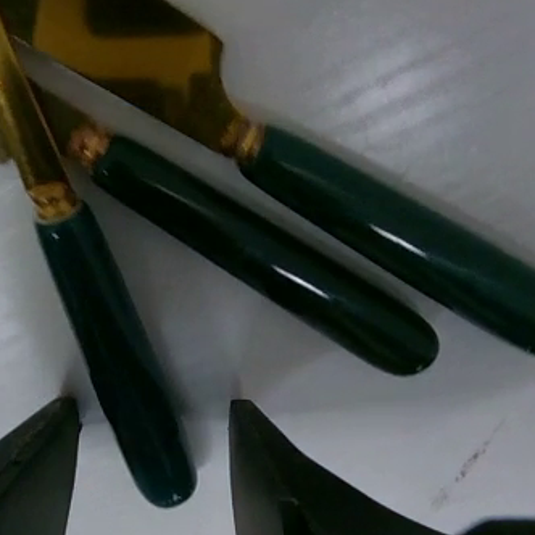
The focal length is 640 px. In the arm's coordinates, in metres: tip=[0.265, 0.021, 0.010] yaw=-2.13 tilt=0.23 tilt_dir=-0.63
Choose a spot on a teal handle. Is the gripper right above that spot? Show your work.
Teal handle: at (105, 337)
Going straight down, the gripper lands at: (150, 411)
Error right in the image ≈ -0.007 m
Error up in the image ≈ 0.031 m
Image right, in the arm's axes = (cos(yaw), sin(yaw)) = (cos(-2.13), sin(-2.13)) = (-0.531, -0.848)
Image up, in the arm's axes = (-sin(yaw), cos(yaw)) = (0.848, -0.531)
Move = error right · image right + error up · image up = -0.007 · (-0.531, -0.848) + 0.031 · (0.848, -0.531) = (0.030, -0.011) m
Goal = tip + move = (0.265, 0.021) + (0.030, -0.011) = (0.295, 0.010) m
Length of the move = √(0.030² + (-0.011)²) = 0.032 m
Lined up (within 0.02 m)? 0.032 ≥ 0.02, so no
